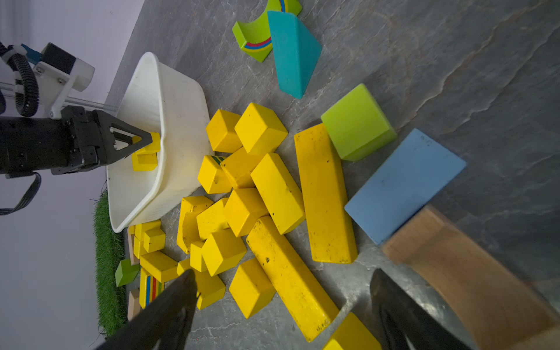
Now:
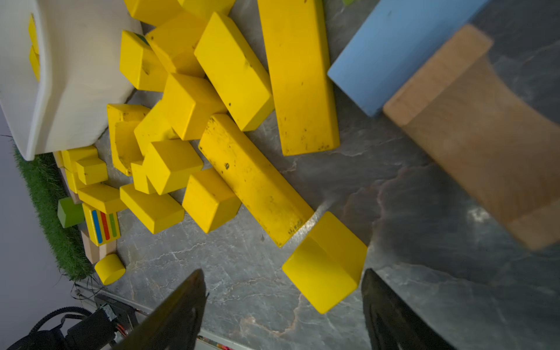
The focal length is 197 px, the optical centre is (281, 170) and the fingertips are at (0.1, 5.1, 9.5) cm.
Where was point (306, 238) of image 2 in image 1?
[332, 337]
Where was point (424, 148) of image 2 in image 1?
[421, 275]
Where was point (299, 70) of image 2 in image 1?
[324, 202]
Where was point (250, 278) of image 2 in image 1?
out of view
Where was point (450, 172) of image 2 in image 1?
[444, 299]
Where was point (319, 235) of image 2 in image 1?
[343, 336]
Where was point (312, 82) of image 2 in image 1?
[333, 211]
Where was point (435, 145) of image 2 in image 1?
[429, 275]
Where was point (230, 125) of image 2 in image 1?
[272, 227]
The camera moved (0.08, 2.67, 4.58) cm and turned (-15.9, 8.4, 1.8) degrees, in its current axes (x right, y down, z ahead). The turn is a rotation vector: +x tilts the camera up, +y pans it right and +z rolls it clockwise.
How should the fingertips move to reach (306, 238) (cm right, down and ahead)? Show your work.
In image 1: (332, 337)
Lens distortion: small, but non-square pixels can throw off triangulation
Estimated depth ≈ 10.1 cm
Right of the camera ≈ 1.3 cm
Down from the camera ≈ 3.3 cm
Offset = (right, down, depth) - fingertips = (1.3, 3.3, 10.1) - (0.1, 5.1, 9.5) = (1.2, -1.8, 0.6) cm
Between the fingers? maybe
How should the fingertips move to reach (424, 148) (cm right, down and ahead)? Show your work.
In image 1: (421, 275)
Lens distortion: small, but non-square pixels can throw off triangulation
Estimated depth ≈ 8.0 cm
Right of the camera = (x - centre x) × depth / focal length = (424 - 281) × 8.0 / 197 = 5.8 cm
Down from the camera = (y - centre y) × depth / focal length = (148 - 170) × 8.0 / 197 = -0.9 cm
Offset = (right, down, depth) - fingertips = (5.8, -0.9, 8.0) - (0.1, 5.1, 9.5) = (5.7, -6.0, -1.5) cm
Between the fingers? no
